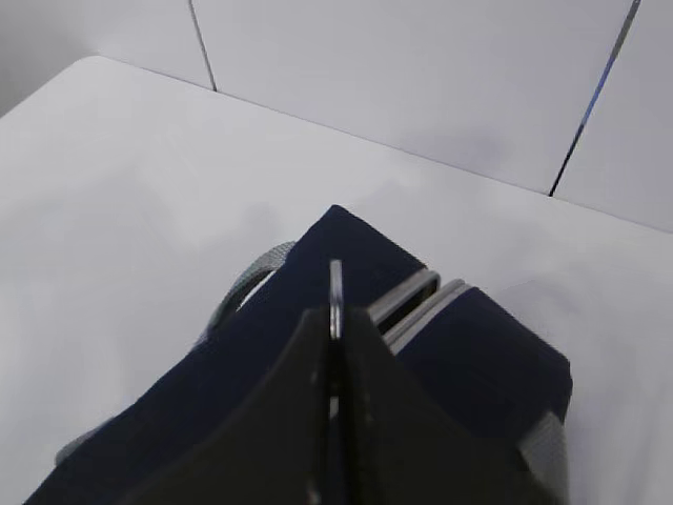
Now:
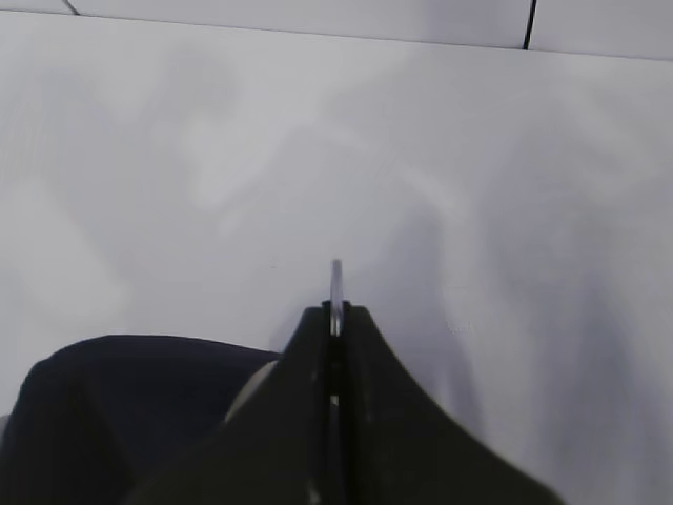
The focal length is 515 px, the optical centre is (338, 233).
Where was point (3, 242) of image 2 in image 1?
[119, 241]
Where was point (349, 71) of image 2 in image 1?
[418, 181]
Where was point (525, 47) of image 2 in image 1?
[550, 195]
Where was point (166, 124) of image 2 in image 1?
[271, 186]
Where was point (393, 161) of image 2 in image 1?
[442, 250]
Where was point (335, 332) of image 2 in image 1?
on the gripper
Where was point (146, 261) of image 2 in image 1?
[235, 280]
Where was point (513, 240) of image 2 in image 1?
[525, 325]
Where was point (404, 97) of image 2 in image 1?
[457, 208]
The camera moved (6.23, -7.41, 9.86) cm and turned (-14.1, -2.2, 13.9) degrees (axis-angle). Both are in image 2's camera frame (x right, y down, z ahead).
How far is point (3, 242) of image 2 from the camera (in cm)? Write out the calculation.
In image 1: (119, 241)
Lens distortion: small
Corrected for the turn = (119, 241) rotated by (14.1, 2.2, -13.9) degrees = (132, 165)
Shift in x = 132 - 3 = 129 px
Pixels from centre = 132 - 338 = -206 px
Depth = (focal length * move right - pixels from centre * move ahead) / shift = (515 * 6.23 - (-206) * 9.86) / 129 = (3208.45 - (-2031.16)) / 129 = 5239.61 / 129 = 40.6 cm
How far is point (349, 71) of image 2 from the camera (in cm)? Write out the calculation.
In image 1: (418, 181)
Lens distortion: small
Corrected for the turn = (418, 181) rotated by (14.1, 2.2, -13.9) degrees = (412, 25)
Shift in x = 412 - 349 = 63 px
Pixels from centre = 412 - 338 = 74 px
Depth = (focal length * move right - pixels from centre * move ahead) / shift = (515 * 6.23 - 74 * 9.86) / 63 = (3208.45 - 729.64) / 63 = 2478.81 / 63 = 39.3 cm
